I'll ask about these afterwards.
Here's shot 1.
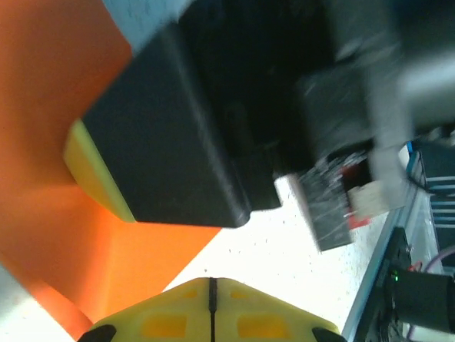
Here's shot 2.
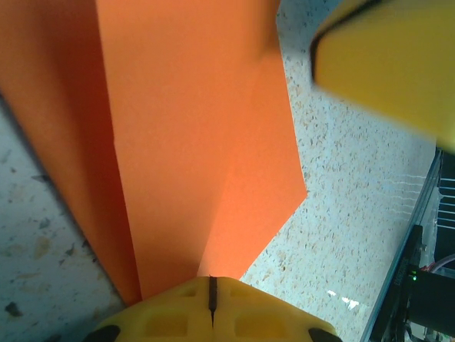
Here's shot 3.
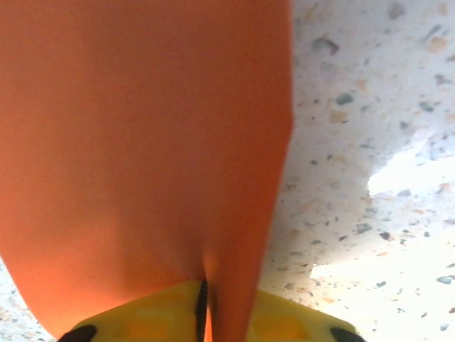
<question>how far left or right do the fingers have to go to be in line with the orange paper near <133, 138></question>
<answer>Best guess: 1.9 centimeters left.</answer>
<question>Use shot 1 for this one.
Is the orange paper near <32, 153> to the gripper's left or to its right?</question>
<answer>It's left for the orange paper near <32, 153>.</answer>
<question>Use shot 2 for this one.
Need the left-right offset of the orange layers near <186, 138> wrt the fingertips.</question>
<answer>Best guess: 0.8 centimeters left.</answer>
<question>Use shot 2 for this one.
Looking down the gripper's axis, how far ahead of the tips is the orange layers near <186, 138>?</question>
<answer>Estimated 1.2 centimeters.</answer>
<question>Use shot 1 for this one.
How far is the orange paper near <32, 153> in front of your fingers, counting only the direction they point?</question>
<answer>3.5 centimeters more.</answer>
